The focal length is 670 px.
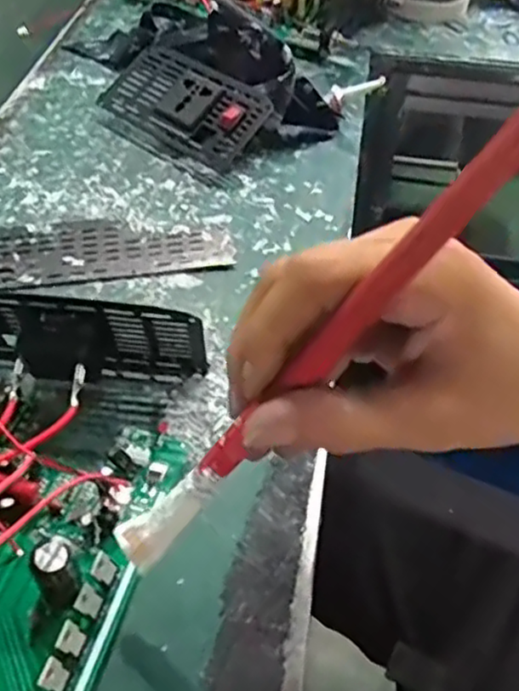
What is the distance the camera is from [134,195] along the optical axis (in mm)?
464

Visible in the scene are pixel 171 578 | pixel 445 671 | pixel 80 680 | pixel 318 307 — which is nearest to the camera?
pixel 318 307

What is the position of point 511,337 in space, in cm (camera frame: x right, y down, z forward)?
(7.7, -0.2, 20.3)

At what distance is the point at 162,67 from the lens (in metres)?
0.51

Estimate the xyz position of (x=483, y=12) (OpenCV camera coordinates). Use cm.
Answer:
(22.9, -34.1, 66.7)

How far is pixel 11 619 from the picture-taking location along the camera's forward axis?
0.28 metres

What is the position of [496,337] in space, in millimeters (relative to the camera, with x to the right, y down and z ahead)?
(72, -3, 201)

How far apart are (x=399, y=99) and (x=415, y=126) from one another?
0.114 ft

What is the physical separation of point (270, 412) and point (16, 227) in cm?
30.3

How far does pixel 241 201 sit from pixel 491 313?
29.2 centimetres

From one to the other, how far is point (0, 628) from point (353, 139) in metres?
0.41

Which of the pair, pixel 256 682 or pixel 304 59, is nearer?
pixel 256 682

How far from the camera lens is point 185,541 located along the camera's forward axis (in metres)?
0.31

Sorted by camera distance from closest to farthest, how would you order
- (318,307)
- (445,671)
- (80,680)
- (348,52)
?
(318,307) < (80,680) < (445,671) < (348,52)

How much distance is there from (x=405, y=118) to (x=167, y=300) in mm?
387

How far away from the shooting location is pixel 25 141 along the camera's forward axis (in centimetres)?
49.8

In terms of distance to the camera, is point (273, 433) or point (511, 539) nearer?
point (273, 433)

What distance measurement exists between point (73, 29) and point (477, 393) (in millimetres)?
569

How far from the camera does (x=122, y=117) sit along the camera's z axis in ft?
1.67

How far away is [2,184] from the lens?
464mm

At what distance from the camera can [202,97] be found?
0.49 metres

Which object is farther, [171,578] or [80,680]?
[171,578]

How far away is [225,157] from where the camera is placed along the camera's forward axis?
1.563ft
